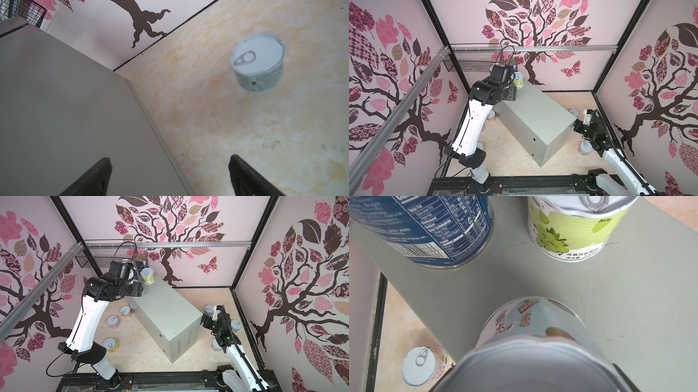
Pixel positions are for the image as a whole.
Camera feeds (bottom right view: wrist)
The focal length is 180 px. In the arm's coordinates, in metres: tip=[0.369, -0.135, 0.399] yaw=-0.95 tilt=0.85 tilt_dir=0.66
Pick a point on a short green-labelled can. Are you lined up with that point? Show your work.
Short green-labelled can: at (577, 201)
Spot straight below the gripper: (531, 371)
Error right in the image ≈ 0.029 m
Error up in the image ≈ 0.087 m
Image right, in the arm's axes = (cos(yaw), sin(yaw)) = (cos(-0.95), sin(-0.95)) = (0.582, -0.813)
Image up, in the arm's axes = (-sin(yaw), cos(yaw)) = (0.813, 0.582)
Move = error right × image right + error up × image up = 0.029 × (0.582, -0.813) + 0.087 × (0.813, 0.582) = (0.088, 0.027) m
Goal = tip + move = (0.369, -0.135) + (0.088, 0.027) = (0.457, -0.108) m
Distance to move = √(0.088² + 0.027²) = 0.092 m
Lined up (within 0.02 m)? 0.092 ≥ 0.02, so no
